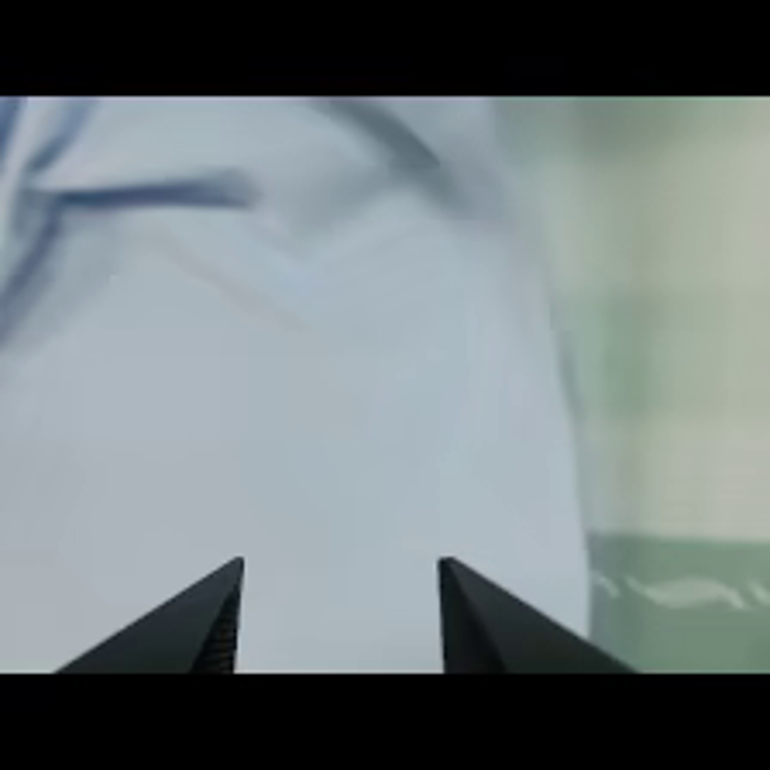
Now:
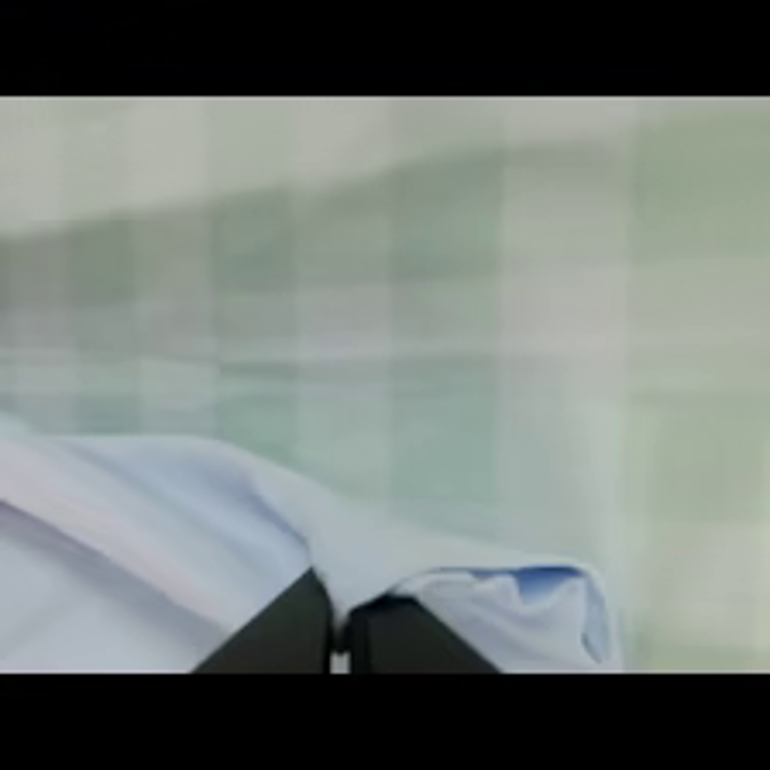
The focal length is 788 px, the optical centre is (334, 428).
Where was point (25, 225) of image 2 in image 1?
out of view
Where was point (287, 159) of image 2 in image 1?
out of view
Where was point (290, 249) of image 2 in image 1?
out of view
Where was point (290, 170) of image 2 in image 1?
out of view
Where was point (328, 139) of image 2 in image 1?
out of view
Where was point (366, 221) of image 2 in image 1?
out of view
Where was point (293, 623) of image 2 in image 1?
on the gripper
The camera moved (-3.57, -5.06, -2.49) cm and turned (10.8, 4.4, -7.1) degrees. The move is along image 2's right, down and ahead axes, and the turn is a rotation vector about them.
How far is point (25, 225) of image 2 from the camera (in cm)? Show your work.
Match in image 1: out of view, so can't triangulate
Estimated depth ≈ 37.8 cm
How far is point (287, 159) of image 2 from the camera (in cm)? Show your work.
Match in image 1: out of view, so can't triangulate
Estimated depth ≈ 30.4 cm
